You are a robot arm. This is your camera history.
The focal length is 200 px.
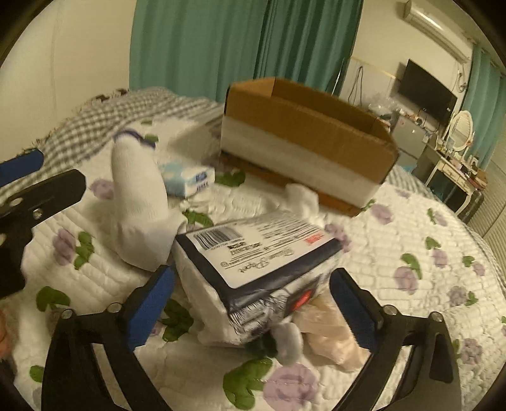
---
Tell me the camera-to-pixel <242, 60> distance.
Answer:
approx. 1281 millimeters
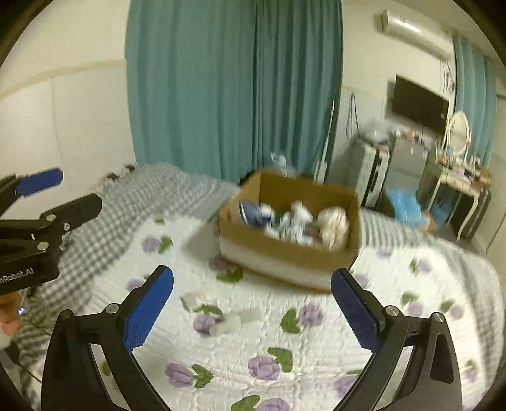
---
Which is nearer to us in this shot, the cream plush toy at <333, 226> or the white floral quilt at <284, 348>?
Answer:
the white floral quilt
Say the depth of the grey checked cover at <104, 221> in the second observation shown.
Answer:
approx. 333 millimeters
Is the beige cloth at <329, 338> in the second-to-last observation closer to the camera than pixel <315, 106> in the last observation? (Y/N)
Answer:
Y
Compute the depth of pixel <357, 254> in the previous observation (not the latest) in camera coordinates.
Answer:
approx. 197 millimeters
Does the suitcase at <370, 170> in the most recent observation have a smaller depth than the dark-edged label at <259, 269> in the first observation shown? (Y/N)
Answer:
N
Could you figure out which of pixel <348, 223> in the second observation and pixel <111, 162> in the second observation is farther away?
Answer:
pixel <111, 162> in the second observation
